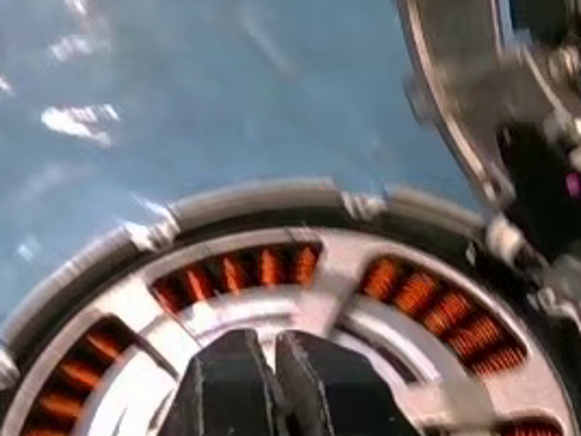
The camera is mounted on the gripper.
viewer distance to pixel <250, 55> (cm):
22.0
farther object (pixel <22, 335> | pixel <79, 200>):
pixel <79, 200>
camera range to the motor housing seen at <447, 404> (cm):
11.7
